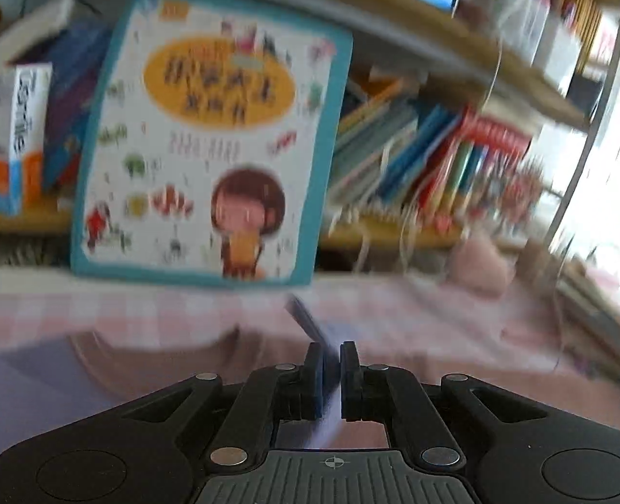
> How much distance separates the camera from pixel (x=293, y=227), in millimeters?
358 millimeters
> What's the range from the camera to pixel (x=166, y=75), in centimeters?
28.6 centimeters
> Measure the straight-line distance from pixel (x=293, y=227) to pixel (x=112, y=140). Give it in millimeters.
195 millimeters
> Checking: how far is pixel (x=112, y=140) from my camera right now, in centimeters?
28.0 centimeters
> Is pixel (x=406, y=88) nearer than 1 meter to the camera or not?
yes
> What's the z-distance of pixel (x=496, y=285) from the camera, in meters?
0.469 meters
